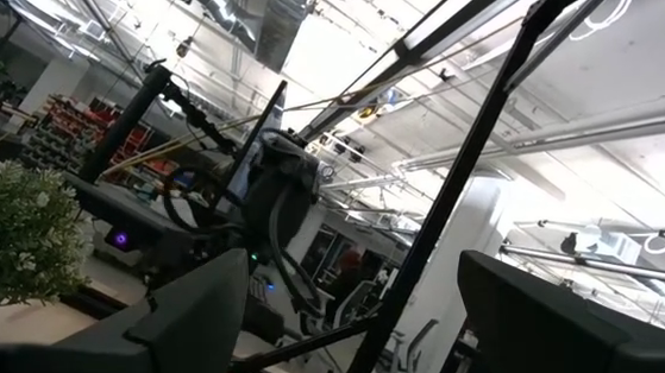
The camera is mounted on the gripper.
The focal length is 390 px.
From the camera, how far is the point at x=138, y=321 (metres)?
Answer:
0.063 metres.
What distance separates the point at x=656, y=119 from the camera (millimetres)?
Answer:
2647 millimetres.
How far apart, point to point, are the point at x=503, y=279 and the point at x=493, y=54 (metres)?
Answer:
3.394 metres.
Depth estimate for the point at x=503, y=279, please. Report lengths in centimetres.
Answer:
8.6 centimetres.
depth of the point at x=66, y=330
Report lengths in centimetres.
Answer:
59.2 centimetres.
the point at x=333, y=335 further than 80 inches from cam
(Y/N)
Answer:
N.
